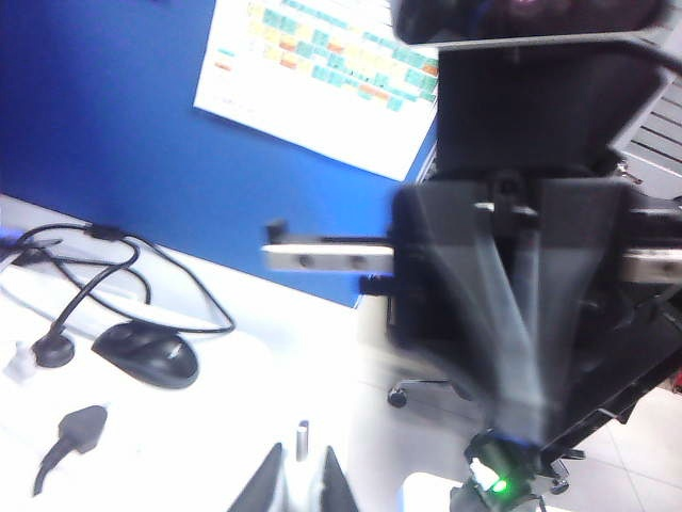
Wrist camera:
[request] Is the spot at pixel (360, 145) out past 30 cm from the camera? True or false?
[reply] true
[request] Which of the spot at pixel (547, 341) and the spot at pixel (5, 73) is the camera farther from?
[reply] spot at pixel (5, 73)
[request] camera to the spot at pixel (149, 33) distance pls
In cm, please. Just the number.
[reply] 59.6
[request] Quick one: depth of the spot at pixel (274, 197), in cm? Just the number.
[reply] 70.6
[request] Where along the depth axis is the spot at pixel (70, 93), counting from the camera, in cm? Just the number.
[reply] 64.5
